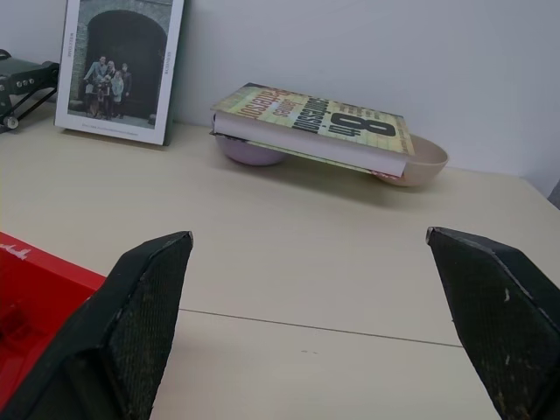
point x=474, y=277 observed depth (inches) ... 3.1
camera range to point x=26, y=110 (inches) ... 19.9
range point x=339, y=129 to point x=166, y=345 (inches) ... 16.2
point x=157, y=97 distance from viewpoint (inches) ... 19.8
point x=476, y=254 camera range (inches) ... 3.1
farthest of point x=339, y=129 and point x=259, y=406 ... point x=339, y=129
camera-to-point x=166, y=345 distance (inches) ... 3.2
